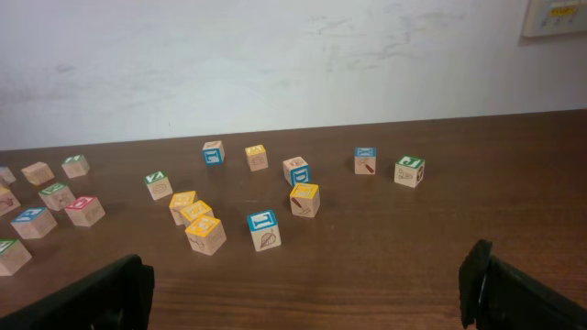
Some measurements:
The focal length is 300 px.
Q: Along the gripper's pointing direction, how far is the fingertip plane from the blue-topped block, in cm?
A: 20.1
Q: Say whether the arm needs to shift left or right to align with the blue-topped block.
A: left
